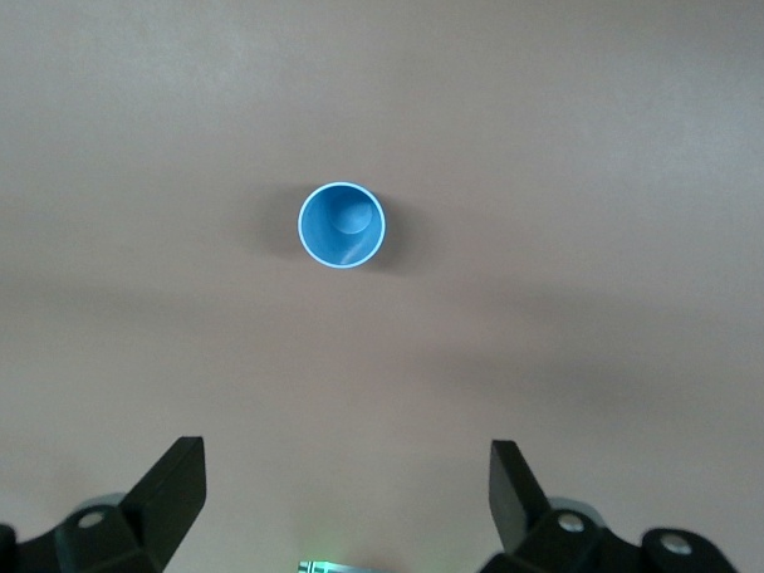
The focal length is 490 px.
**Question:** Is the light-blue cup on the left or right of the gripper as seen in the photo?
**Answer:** left

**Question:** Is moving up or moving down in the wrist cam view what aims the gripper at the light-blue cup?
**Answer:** up

